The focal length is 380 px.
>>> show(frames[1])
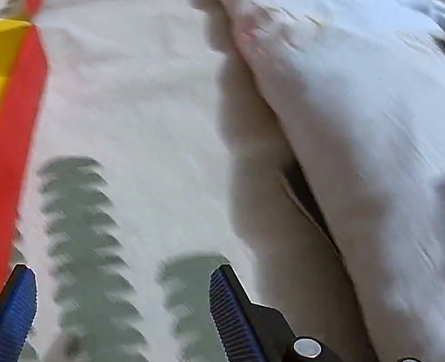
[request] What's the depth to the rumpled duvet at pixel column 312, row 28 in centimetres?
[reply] Maybe 27.1 centimeters.
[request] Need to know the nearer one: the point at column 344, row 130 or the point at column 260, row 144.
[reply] Closer: the point at column 344, row 130
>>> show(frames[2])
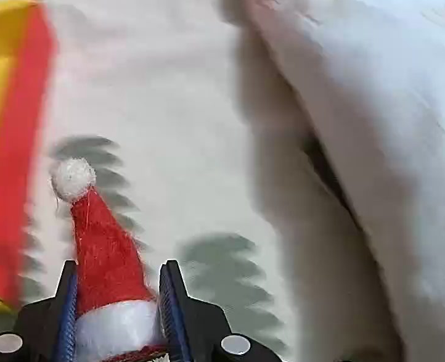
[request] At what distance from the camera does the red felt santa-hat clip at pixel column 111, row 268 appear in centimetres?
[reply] Maybe 10.5 centimeters.
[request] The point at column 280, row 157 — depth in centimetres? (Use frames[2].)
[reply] Close to 27.2 centimeters.
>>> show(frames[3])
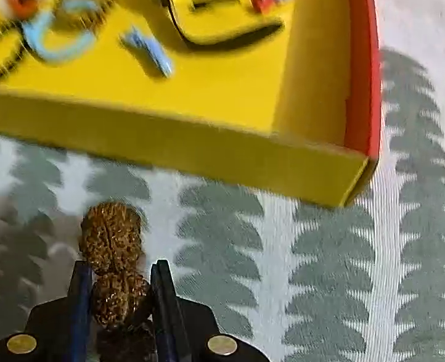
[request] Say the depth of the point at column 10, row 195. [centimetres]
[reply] About 23.0 centimeters.
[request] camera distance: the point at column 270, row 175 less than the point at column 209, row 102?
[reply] Yes.
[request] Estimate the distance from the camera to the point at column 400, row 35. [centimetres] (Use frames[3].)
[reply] The camera is 25.5 centimeters from the point at column 400, row 35.
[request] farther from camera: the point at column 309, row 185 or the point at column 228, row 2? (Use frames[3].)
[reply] The point at column 228, row 2.
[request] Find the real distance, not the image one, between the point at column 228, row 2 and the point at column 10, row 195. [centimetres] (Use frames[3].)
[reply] Straight line: 21.0 centimeters.
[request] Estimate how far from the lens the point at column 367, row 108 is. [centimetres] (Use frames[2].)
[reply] It's about 20.4 centimeters away.
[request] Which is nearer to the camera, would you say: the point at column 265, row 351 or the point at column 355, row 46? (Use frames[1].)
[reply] Closer: the point at column 265, row 351
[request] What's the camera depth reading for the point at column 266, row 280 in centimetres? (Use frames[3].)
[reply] Roughly 19.6 centimeters.
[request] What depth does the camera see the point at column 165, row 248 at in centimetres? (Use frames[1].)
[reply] It's roughly 23.8 centimeters from the lens.
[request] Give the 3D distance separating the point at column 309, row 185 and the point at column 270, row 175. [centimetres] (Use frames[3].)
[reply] Looks like 2.0 centimeters.
